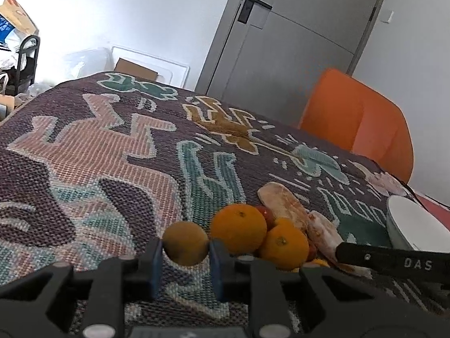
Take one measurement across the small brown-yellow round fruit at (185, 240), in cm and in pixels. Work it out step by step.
Real size: about 2.2 cm
Opposite edges: (185, 221), (185, 266)
Size in the image = 266 - 221 = 45 px
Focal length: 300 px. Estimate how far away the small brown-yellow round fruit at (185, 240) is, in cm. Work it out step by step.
Depth = focal length * real size / size in the image = 300 * 2.2 / 45 = 14.7 cm
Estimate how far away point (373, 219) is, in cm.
35.1
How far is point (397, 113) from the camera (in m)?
0.812
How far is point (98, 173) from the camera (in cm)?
24.4
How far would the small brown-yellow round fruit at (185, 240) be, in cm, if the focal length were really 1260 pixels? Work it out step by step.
Depth = focal length * real size / size in the image = 1260 * 2.2 / 45 = 61.6 cm
